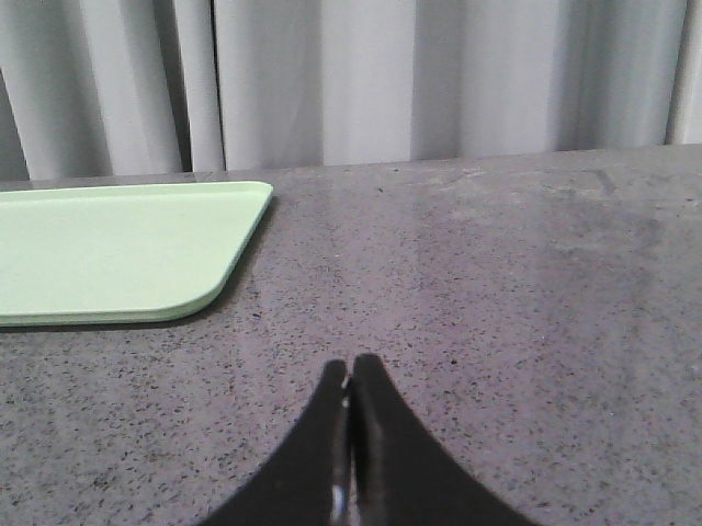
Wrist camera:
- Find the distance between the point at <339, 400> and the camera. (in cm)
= 9.3
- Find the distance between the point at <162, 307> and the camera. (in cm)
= 32.0
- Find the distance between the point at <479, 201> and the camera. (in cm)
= 50.2
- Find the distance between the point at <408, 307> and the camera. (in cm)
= 32.9
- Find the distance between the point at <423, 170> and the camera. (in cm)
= 61.0
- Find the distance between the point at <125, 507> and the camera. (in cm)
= 20.5
